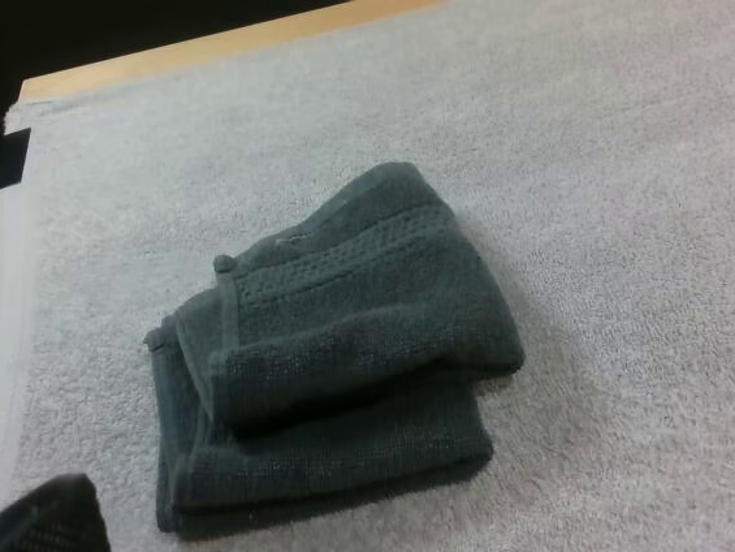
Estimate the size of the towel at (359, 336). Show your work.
True size ≈ 17.9 cm
Endpoints: (155, 387), (504, 301)
Size in the image = √((504 − 155)² + (387 − 301)²) = 359 px
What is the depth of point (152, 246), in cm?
50.6
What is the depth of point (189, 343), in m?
0.393
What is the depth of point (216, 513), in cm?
36.7
